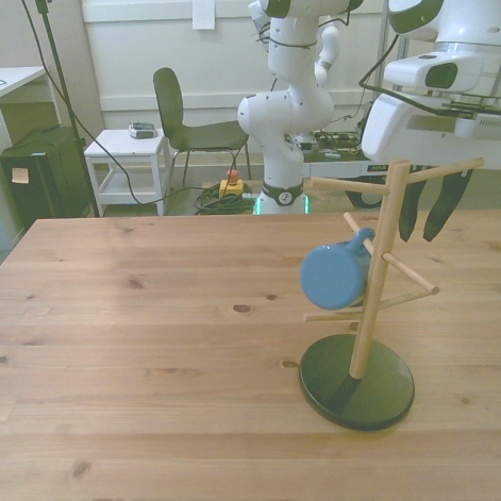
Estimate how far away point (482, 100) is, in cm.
43.5
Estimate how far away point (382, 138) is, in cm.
44.4
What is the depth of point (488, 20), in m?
0.398
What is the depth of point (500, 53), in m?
0.402
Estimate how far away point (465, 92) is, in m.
0.420
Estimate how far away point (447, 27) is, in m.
0.432
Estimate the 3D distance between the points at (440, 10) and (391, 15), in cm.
6.9
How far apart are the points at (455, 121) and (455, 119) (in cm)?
0.2
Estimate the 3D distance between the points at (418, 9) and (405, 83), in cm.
9.7
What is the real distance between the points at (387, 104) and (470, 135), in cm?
10.9
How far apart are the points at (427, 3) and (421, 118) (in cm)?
12.0
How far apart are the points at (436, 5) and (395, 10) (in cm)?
5.9
